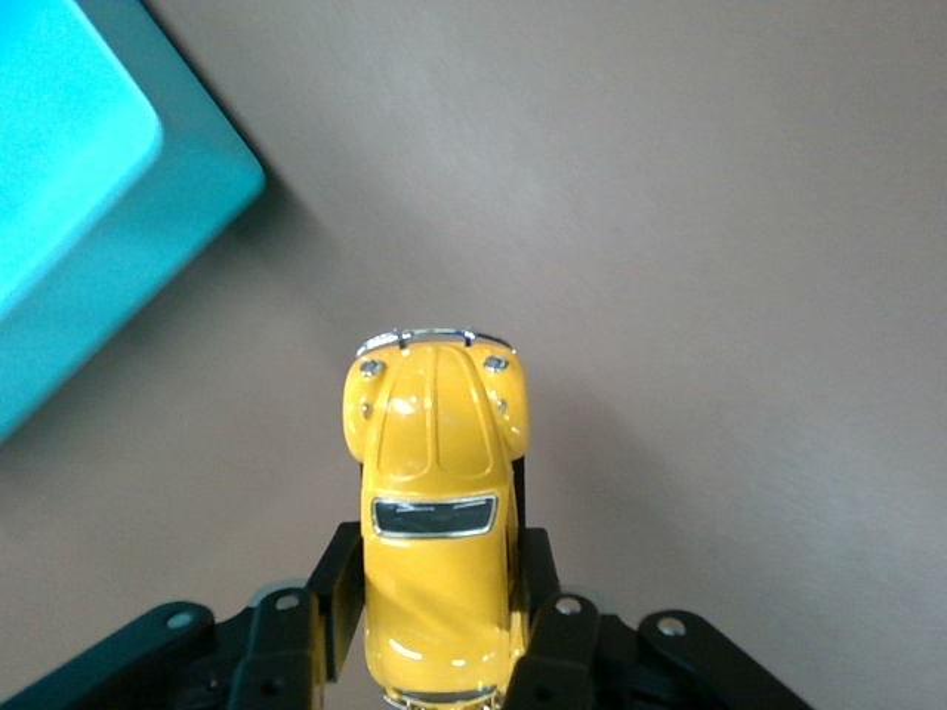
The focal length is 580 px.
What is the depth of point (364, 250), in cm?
33.8
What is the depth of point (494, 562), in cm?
14.0
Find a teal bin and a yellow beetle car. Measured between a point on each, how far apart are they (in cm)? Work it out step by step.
Teal bin: at (150, 206), depth ≈ 27.9 cm
Yellow beetle car: at (435, 410), depth ≈ 13.9 cm
Offset across the image ≈ 17.4 cm
Depth offset = 27.9 - 13.9 = 14.0 cm
Straight-line distance = √(offset across the image² + depth offset²) = √(17.4² + 14.0²) = 22.3 cm
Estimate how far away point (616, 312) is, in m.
0.315
